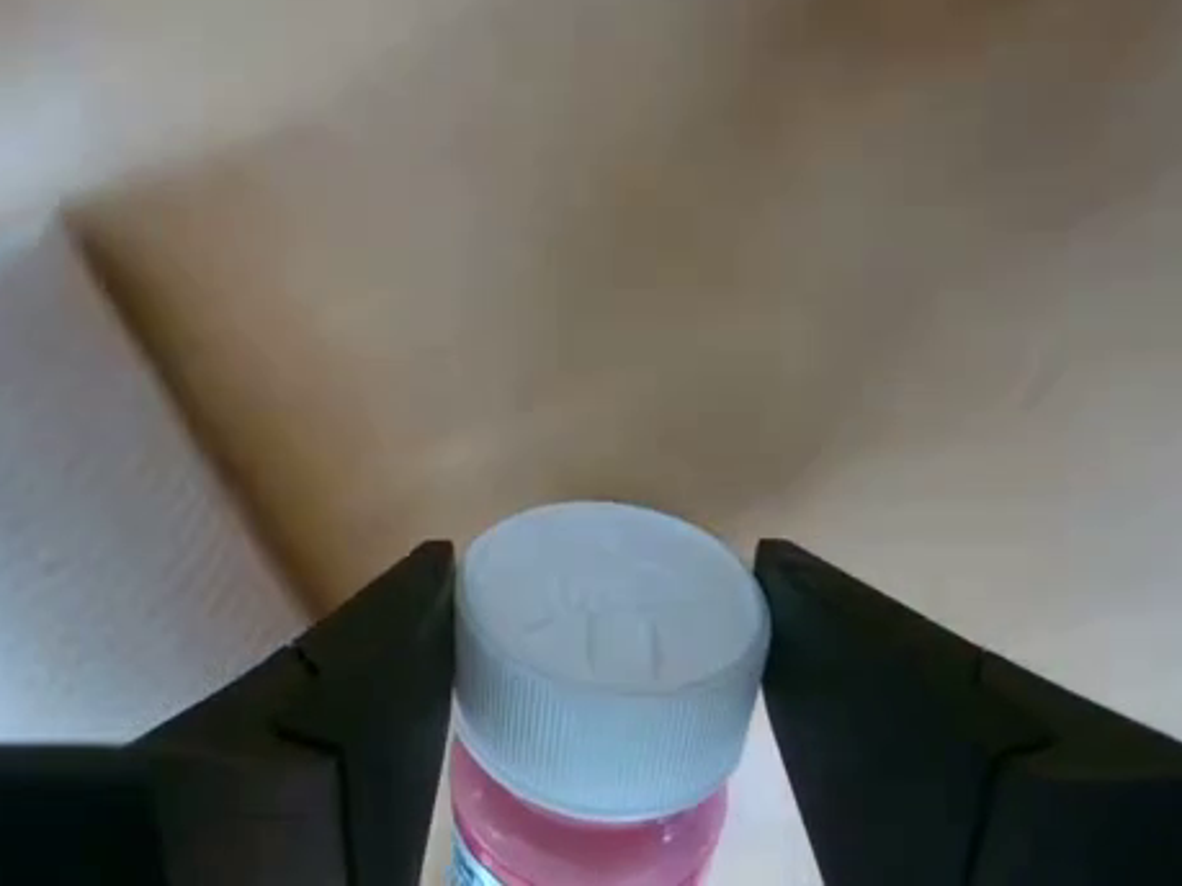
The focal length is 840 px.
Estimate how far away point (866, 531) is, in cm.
10.6
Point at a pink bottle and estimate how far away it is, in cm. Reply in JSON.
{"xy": [614, 627], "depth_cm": 8.7}
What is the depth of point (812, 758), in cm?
8.4
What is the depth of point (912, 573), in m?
0.107
